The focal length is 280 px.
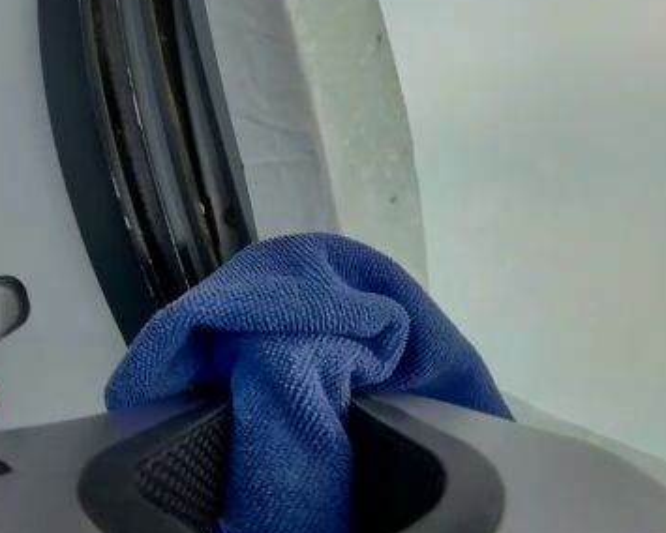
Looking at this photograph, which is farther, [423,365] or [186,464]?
[423,365]

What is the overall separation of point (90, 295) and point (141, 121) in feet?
0.391

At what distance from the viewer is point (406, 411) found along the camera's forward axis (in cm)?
8.2

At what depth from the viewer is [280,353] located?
0.084 m

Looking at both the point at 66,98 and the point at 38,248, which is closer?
the point at 66,98

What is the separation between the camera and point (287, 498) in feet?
0.253

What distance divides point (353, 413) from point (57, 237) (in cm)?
19.3

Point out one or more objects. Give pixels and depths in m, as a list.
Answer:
- cloth [289, 316]: 0.086 m

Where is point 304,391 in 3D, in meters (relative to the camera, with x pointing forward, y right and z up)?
(0.082, -0.008, -0.038)

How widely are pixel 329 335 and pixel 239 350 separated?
0.029 metres

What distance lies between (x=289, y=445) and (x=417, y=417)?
39 mm

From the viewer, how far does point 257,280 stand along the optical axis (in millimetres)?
92

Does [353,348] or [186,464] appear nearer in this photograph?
[186,464]

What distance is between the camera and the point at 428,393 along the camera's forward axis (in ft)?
0.344

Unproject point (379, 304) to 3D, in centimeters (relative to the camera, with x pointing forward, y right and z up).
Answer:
(9.9, 1.6, -1.3)

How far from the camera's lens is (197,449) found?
70 mm

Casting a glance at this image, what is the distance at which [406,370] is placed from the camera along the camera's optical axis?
103 mm

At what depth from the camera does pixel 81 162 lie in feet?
0.360
